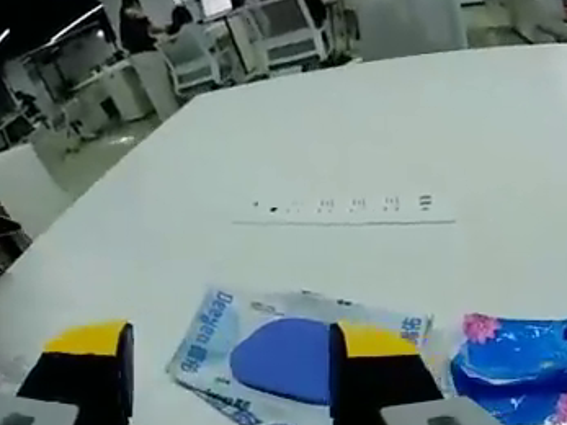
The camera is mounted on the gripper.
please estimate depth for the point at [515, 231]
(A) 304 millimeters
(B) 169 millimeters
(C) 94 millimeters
A
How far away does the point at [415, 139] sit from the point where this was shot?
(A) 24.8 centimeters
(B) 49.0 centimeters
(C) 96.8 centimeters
B
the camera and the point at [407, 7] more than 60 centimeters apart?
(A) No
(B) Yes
B
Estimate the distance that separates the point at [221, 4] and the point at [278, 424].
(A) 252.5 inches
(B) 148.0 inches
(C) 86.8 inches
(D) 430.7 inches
B
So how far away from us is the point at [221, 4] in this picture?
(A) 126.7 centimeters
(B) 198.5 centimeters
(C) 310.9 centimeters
C
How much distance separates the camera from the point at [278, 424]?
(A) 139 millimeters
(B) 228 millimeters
B
